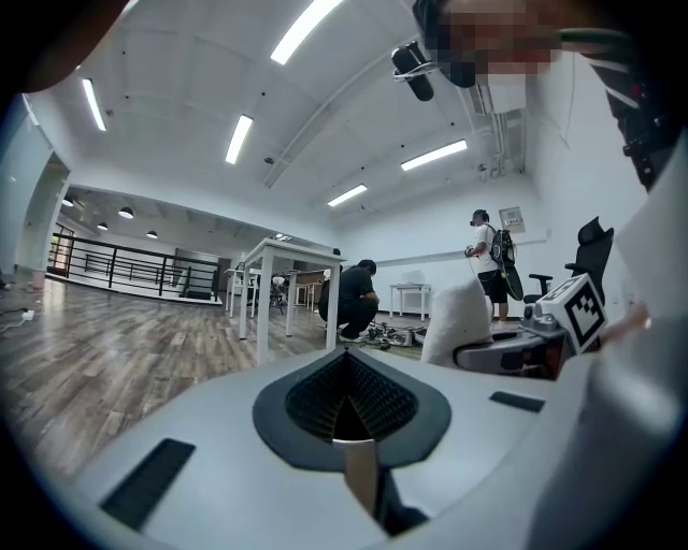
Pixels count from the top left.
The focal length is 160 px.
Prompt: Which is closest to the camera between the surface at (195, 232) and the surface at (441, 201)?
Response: surface at (441, 201)

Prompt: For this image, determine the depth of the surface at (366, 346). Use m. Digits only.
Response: 1.44

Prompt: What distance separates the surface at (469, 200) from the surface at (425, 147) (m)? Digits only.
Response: 1.53

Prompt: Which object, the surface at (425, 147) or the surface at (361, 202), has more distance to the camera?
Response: surface at (361, 202)

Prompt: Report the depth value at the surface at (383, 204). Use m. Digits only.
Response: 4.49

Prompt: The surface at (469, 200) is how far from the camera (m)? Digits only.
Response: 2.96

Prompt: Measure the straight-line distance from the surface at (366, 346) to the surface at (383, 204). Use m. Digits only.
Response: 4.17

